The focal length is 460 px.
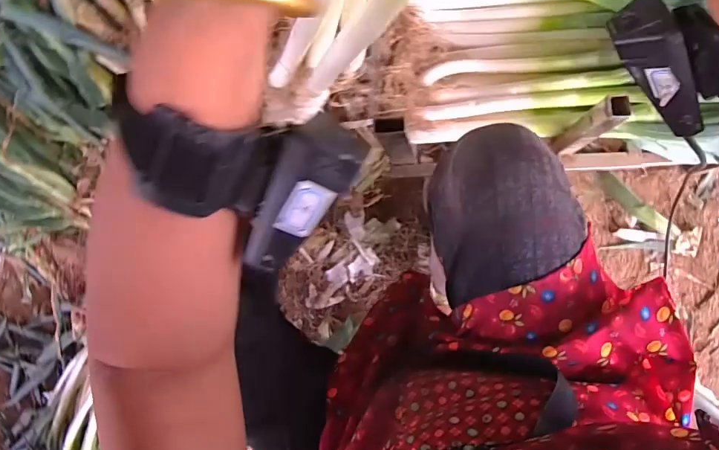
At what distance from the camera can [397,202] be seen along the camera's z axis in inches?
34.38

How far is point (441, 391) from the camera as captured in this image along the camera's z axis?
39.4 cm

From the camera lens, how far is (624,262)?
807 mm

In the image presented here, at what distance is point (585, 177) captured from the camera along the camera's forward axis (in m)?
0.803

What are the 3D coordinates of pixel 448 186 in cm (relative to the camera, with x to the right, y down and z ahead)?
(8.3, -3.6, 41.8)

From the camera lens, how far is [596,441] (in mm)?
225

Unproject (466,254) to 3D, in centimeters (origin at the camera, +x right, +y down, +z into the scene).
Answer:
(9.8, 2.8, 41.2)

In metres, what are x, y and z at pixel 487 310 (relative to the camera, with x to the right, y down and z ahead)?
(0.119, 0.084, 0.419)

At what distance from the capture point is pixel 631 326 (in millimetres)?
349

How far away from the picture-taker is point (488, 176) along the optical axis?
14.82 inches

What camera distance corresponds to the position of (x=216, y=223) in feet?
0.594

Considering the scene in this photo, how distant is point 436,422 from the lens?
0.353 m
